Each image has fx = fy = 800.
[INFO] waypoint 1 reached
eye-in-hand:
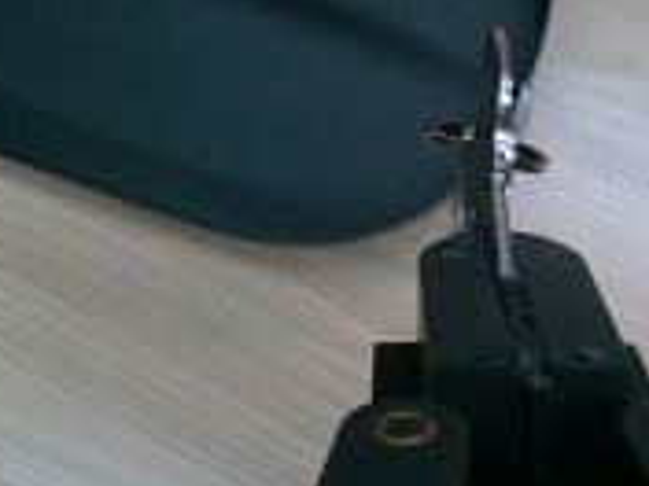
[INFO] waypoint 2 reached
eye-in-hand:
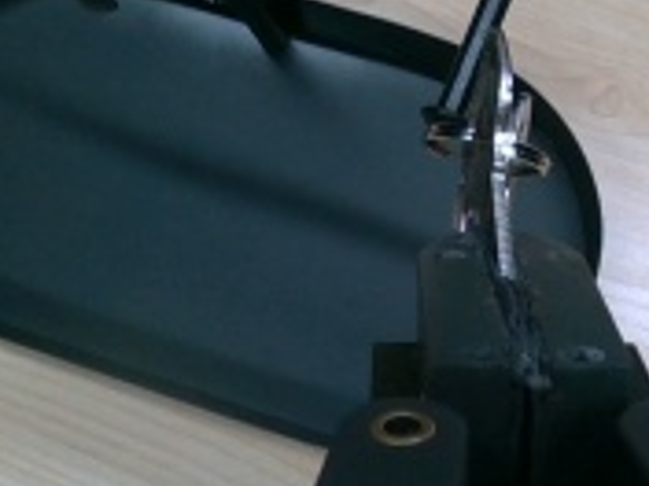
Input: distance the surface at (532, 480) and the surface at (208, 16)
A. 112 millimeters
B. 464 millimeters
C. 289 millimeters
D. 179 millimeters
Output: C
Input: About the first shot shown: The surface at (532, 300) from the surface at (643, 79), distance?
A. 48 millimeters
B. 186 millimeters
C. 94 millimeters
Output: B
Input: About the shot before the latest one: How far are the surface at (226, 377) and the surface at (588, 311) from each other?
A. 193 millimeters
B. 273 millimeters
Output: A
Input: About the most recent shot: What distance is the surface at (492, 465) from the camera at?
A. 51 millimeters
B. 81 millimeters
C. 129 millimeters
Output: B
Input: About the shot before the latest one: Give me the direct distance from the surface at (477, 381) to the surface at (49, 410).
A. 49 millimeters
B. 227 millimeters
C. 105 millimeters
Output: B
